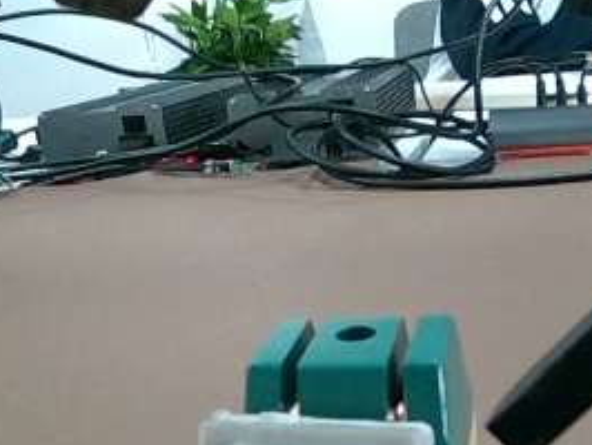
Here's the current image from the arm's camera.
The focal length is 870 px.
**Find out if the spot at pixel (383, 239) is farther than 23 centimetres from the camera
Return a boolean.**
true

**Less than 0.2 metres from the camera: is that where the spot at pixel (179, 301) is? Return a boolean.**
false

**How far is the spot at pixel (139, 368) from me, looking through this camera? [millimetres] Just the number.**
312

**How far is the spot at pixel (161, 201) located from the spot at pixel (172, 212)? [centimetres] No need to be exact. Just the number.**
5

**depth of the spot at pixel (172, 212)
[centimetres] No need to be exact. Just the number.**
56

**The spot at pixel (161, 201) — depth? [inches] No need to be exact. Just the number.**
24

